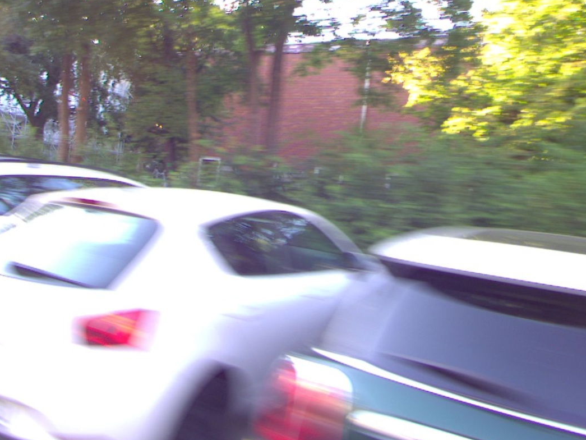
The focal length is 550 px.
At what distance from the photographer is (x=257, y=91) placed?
9.52 m

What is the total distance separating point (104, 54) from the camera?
10205 mm

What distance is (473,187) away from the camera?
7047mm

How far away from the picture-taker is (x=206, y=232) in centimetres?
289

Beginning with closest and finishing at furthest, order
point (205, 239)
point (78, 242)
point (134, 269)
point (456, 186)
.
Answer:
point (78, 242)
point (205, 239)
point (134, 269)
point (456, 186)

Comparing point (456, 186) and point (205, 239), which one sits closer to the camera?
point (205, 239)

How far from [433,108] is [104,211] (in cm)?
1900

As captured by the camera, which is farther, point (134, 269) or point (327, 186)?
point (327, 186)

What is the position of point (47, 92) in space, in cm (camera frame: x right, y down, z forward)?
(-1155, -576, 2582)

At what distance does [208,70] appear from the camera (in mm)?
10605

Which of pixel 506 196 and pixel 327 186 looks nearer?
pixel 506 196

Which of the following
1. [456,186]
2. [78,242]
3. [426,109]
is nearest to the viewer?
[78,242]

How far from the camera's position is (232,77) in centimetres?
1097

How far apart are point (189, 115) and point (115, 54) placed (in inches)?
69.0

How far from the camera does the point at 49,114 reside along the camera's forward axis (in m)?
25.1

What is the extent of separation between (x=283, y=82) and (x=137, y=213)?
786cm

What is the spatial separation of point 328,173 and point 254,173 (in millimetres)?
1260

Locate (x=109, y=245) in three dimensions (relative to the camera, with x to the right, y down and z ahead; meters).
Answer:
(-0.91, 0.12, 2.74)

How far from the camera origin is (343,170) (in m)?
8.11

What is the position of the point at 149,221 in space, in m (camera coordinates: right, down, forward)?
(-0.70, 0.01, 2.70)

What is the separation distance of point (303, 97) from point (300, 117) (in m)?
0.94

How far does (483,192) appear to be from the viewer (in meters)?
6.49

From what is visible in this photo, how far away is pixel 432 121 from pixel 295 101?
27.2 feet
